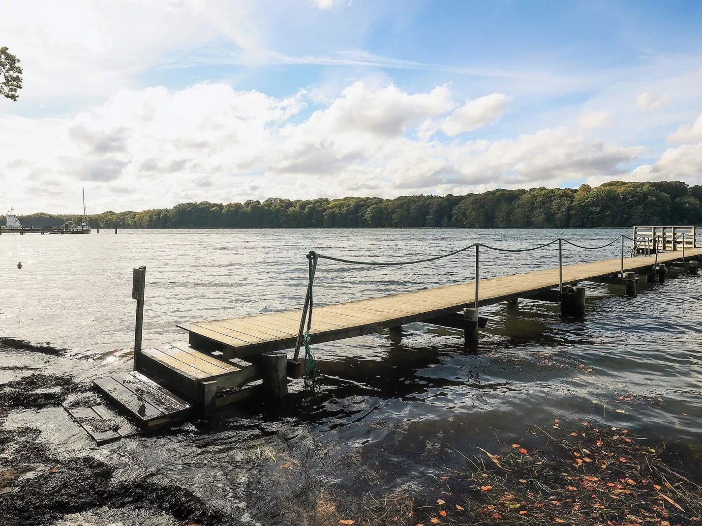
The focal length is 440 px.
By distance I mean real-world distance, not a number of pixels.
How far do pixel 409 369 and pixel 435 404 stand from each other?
1.84 m

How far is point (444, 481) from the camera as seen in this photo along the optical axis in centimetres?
451

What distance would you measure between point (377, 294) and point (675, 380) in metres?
11.5

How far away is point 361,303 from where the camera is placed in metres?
10.5

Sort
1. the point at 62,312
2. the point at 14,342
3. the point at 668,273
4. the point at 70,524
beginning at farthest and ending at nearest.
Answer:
the point at 668,273, the point at 62,312, the point at 14,342, the point at 70,524

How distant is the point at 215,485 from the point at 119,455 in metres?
1.32

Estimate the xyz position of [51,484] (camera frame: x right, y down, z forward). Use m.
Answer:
(-2.89, 2.15, 4.37)

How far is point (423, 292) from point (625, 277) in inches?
371

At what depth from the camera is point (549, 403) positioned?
6.59m

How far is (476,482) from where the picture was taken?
446cm

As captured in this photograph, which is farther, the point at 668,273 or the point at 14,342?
the point at 668,273

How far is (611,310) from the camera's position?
560 inches

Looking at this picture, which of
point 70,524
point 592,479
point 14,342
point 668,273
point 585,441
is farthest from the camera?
point 668,273

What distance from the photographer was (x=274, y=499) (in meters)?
4.24

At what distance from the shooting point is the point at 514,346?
10.2 m

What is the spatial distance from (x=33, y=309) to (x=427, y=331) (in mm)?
13332

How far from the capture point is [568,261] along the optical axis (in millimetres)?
34380

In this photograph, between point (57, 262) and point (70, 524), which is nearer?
point (70, 524)

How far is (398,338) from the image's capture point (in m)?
10.8

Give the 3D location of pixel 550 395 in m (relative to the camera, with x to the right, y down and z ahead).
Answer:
(3.17, 2.11, 6.95)

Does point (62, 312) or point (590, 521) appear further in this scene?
point (62, 312)

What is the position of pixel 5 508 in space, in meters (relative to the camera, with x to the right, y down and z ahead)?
(-3.03, 2.16, 3.98)

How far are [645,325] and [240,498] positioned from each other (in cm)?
1181
